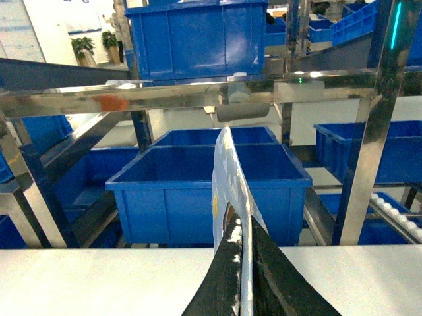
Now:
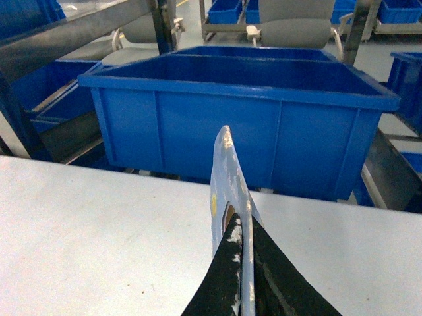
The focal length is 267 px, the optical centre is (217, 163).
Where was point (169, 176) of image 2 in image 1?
[174, 245]
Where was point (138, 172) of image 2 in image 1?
[149, 246]
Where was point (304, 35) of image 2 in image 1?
[250, 108]
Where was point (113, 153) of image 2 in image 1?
[130, 234]
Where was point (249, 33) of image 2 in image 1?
[207, 111]
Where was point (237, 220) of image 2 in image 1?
on the gripper
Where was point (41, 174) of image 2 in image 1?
[82, 258]
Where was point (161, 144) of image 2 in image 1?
[167, 223]
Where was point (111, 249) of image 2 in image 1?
[155, 301]
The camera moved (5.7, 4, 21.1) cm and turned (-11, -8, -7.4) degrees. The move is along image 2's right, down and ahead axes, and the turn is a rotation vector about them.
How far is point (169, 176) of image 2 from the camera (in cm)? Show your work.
In image 1: (174, 245)
Lens distortion: small
Without the rotation = (174, 245) rotated by (11, 8, 7.4) degrees = (206, 187)
Disparity in x = 206 - 169 = 37 px
Pixels from centre = 206 - 217 = -11 px
Depth = (focal length × move right - pixels from centre × move ahead) / disparity = (267 × 5.7 - (-11) × 21.1) / 37 = (1521.9 - (-232.1)) / 37 = 1754 / 37 = 47.4 cm
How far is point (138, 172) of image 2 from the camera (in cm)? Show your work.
In image 1: (149, 246)
Lens distortion: small
Without the rotation = (149, 246) rotated by (11, 8, 7.4) degrees = (183, 185)
Disparity in x = 183 - 138 = 45 px
Pixels from centre = 183 - 217 = -34 px
Depth = (focal length × move right - pixels from centre × move ahead) / disparity = (267 × 5.7 - (-34) × 21.1) / 45 = (1521.9 - (-717.4)) / 45 = 2239.3 / 45 = 49.8 cm
